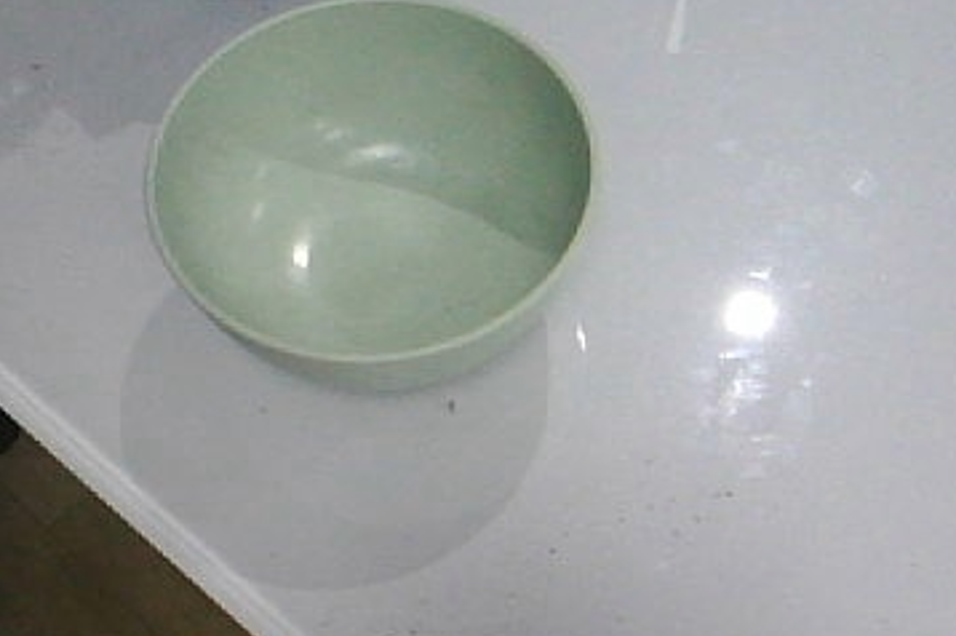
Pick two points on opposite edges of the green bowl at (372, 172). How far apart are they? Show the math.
Physical size ≈ 12.6 cm
Opposite edges: (195, 73), (545, 290)
Size in pixels = √((545 - 195)² + (290 - 73)²) = 412 px
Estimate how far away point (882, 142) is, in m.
0.467
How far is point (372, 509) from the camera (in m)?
0.403
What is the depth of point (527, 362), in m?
0.426
